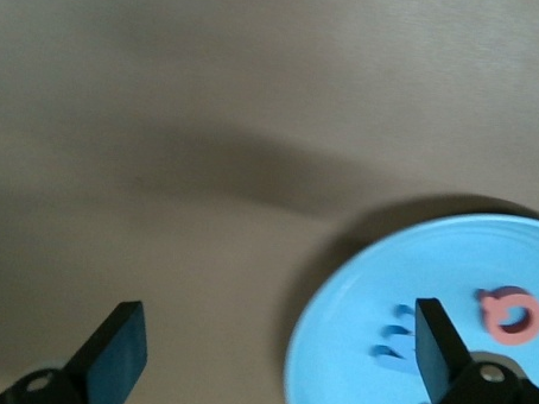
- axial distance tip to the red round letter: 86 millimetres.
- left-right and up-down from the tool axis to the red round letter: 124 millimetres right, 49 millimetres down.
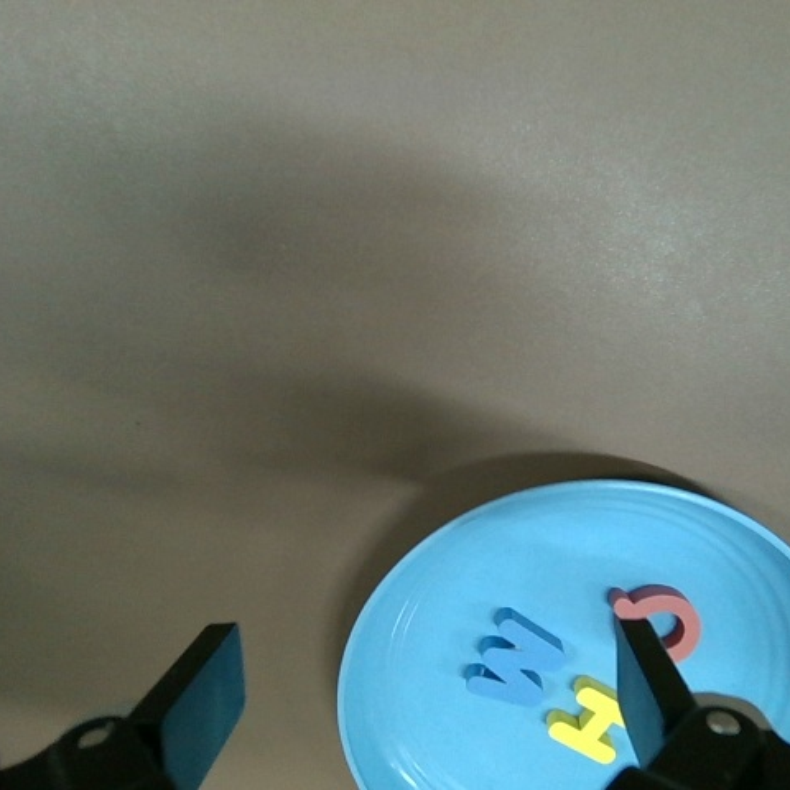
- axial distance tip to the blue plate at column 766, row 570: 74 millimetres.
